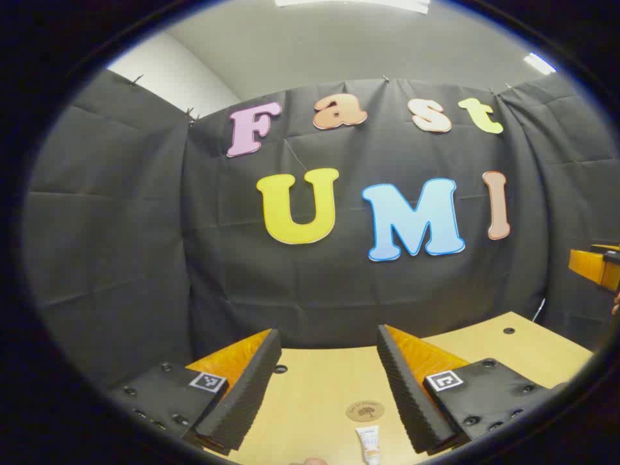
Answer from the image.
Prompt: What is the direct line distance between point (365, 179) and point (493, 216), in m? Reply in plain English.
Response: They're about 0.628 meters apart.

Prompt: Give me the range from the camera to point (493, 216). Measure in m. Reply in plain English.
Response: Roughly 0.636 meters.

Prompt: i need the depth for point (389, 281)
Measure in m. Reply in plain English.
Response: Close to 0.740 meters.

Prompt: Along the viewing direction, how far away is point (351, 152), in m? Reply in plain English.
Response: It's 0.828 meters away.

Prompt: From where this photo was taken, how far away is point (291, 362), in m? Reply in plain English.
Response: Close to 0.572 meters.

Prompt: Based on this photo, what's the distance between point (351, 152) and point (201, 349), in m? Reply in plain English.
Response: Estimated: 1.362 meters.

